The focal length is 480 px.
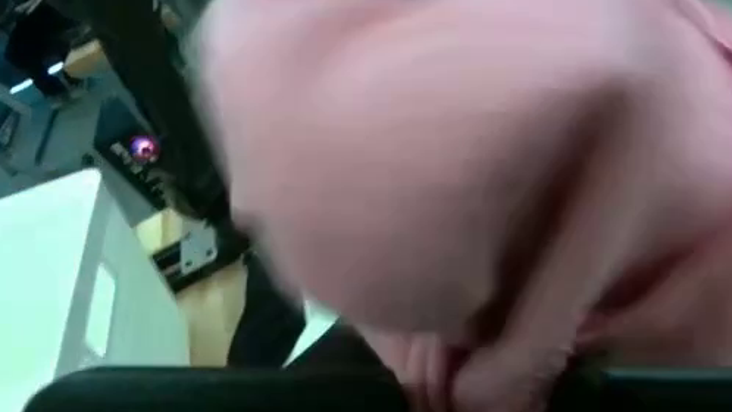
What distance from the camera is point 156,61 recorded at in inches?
15.76

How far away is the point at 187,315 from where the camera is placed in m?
0.574

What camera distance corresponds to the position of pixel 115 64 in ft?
1.251

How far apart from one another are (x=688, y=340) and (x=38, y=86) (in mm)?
3822

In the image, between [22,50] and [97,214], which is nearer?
[97,214]

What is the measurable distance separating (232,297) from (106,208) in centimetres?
19.7

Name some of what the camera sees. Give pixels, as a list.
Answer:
- pink garment [481, 367]

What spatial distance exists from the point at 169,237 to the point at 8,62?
122.51 inches

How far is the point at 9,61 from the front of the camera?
114.65 inches

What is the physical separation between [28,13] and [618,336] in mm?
3605

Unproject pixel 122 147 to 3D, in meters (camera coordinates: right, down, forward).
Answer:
(-0.978, -0.234, 1.905)

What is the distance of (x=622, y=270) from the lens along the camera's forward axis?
0.060m

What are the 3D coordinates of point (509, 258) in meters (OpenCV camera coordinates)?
(0.019, 0.007, 0.062)

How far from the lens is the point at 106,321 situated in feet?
1.181

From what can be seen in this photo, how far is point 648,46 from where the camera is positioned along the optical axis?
0.187 ft

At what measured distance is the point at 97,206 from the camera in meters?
0.403

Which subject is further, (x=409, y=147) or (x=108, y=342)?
(x=108, y=342)

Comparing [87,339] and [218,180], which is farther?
[218,180]
